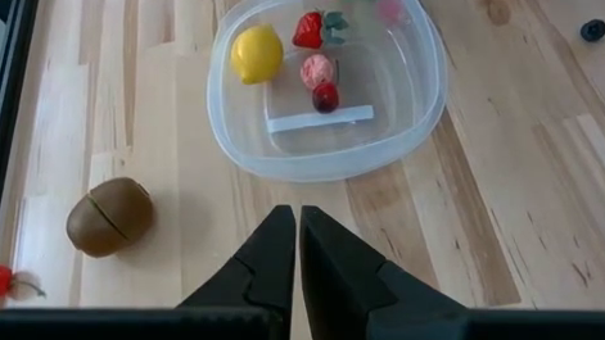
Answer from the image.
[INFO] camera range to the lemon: 34.2 centimeters.
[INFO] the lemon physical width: 4.5 centimeters.
